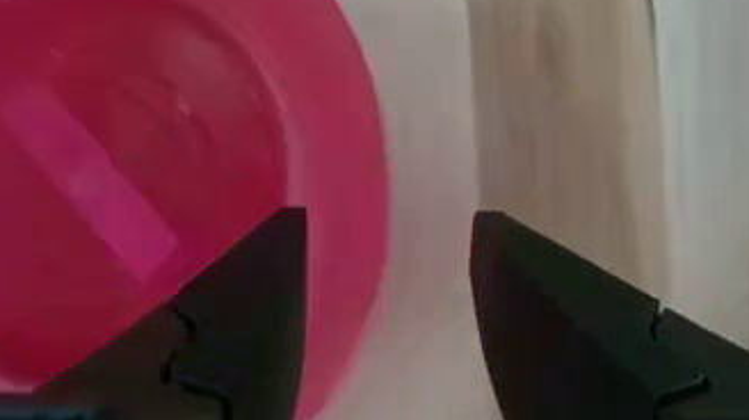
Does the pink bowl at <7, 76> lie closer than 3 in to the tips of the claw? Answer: no
